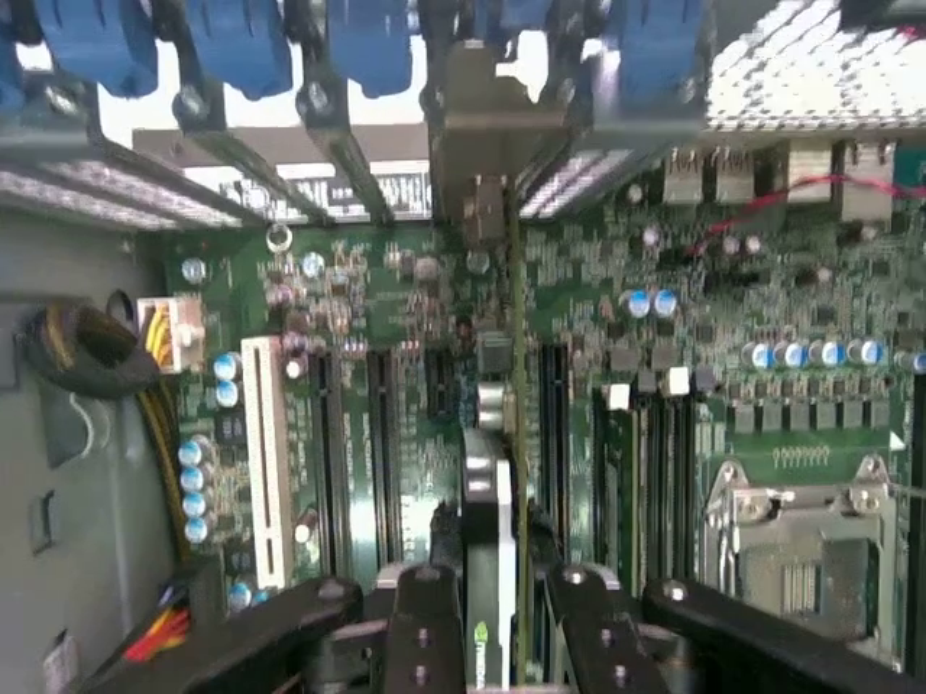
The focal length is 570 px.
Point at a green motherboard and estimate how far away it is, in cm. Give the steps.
Pixel: (718, 398)
Edges: (208, 349), (912, 430)
Size in pixels = sqrt((912 - 208)^2 + (430 - 349)^2) = 709 px
Physical size ≈ 26.5 cm
Distance = focal length * physical size / size in pixels = 570 * 26.5 / 709 = 21.3 cm
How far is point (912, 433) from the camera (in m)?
0.217
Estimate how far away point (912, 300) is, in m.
0.212
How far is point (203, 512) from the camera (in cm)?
20.0
